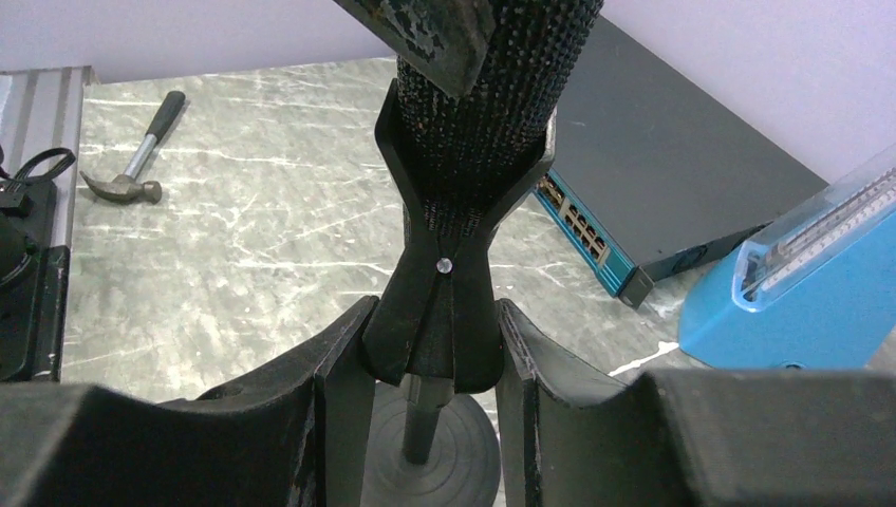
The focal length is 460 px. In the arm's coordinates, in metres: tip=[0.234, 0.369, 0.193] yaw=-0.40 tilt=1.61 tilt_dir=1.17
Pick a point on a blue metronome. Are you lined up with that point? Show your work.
Blue metronome: at (791, 306)
Going straight down, the gripper lands at: (412, 476)
Error right in the picture ≈ 0.246 m
Error up in the picture ≈ 0.093 m
Picture right, in the arm's axes = (cos(yaw), sin(yaw)) = (cos(-0.40), sin(-0.40)) = (0.921, -0.389)
Picture up, in the arm's axes = (-sin(yaw), cos(yaw)) = (0.389, 0.921)
Move = error right × picture right + error up × picture up = 0.246 × (0.921, -0.389) + 0.093 × (0.389, 0.921) = (0.263, -0.010) m
Goal = tip + move = (0.234, 0.369) + (0.263, -0.010) = (0.497, 0.359) m
Length of the move = √(0.263² + (-0.010)²) = 0.263 m
Lined up (within 0.02 m)? 0.263 ≥ 0.02, so no
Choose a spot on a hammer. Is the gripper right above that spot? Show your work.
Hammer: at (119, 190)
Going straight down, the gripper lands at: (412, 476)
Error right in the picture ≈ -0.267 m
Error up in the picture ≈ 0.216 m
Picture right, in the arm's axes = (cos(yaw), sin(yaw)) = (cos(-0.40), sin(-0.40)) = (0.921, -0.389)
Picture up, in the arm's axes = (-sin(yaw), cos(yaw)) = (0.389, 0.921)
Move = error right × picture right + error up × picture up = -0.267 × (0.921, -0.389) + 0.216 × (0.389, 0.921) = (-0.162, 0.303) m
Goal = tip + move = (0.234, 0.369) + (-0.162, 0.303) = (0.072, 0.672) m
Length of the move = √((-0.162)² + 0.303²) = 0.344 m
Lined up (within 0.02 m)? 0.344 ≥ 0.02, so no
